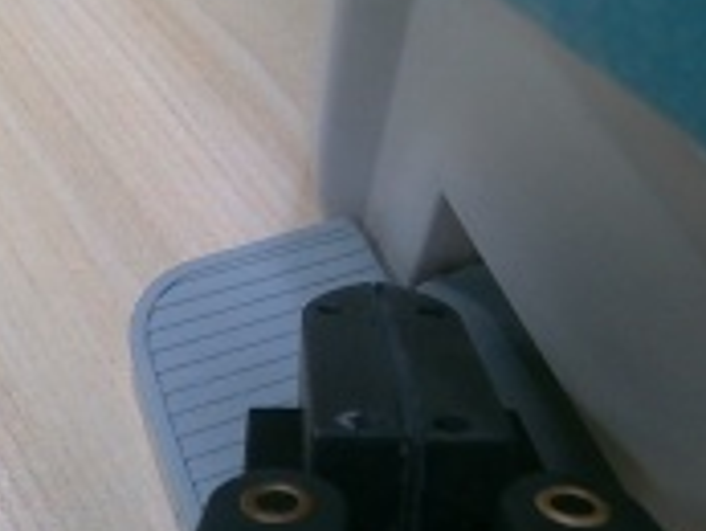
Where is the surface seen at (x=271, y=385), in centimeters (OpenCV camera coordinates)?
(-1.0, 1.4, 10.3)

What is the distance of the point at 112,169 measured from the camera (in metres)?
0.145

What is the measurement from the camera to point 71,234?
136 millimetres

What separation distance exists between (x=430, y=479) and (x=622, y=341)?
0.076 feet

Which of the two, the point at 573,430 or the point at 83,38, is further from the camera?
the point at 83,38

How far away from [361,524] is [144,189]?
8.5 centimetres

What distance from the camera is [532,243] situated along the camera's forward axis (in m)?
0.087

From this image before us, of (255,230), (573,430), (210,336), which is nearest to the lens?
(573,430)

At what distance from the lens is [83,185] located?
14.2cm

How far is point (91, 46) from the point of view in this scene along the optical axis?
160 mm

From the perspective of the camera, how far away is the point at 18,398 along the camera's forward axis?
0.390 feet

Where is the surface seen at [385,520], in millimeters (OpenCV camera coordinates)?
(3, 21, 74)

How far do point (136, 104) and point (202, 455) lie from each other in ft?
0.237

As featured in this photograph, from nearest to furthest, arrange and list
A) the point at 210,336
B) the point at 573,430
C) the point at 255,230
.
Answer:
1. the point at 573,430
2. the point at 210,336
3. the point at 255,230

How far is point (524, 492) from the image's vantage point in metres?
0.071

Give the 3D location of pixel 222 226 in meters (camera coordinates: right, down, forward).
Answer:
(-0.021, -0.006, 0.141)

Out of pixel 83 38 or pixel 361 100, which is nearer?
pixel 361 100

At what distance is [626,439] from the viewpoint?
0.291 ft

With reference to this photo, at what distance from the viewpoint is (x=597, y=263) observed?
80 mm

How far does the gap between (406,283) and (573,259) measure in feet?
0.118

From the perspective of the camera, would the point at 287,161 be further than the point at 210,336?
Yes

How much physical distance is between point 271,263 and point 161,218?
3.6cm
